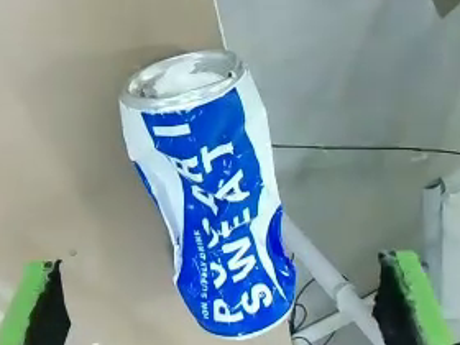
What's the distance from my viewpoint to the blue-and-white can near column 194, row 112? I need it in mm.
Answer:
215
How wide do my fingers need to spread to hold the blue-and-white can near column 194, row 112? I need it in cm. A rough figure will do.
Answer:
5
